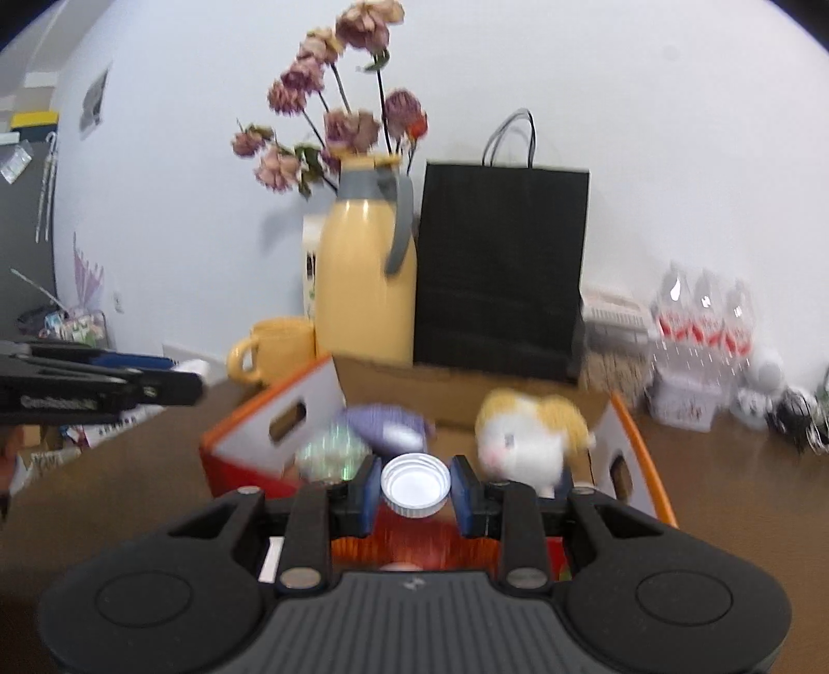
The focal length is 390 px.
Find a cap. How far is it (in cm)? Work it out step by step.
Pixel: (415, 483)
Endpoints: (415, 453), (415, 518)
Size in the image = 518 - 453 = 65 px
True size ~ 2.2 cm
Depth = focal length * true size / size in the image = 390 * 2.2 / 65 = 13.2 cm
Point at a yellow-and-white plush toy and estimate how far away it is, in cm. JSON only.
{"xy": [525, 436], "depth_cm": 26.0}
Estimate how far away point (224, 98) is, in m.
0.735
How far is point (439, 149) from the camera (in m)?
0.602
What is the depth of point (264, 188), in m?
0.775
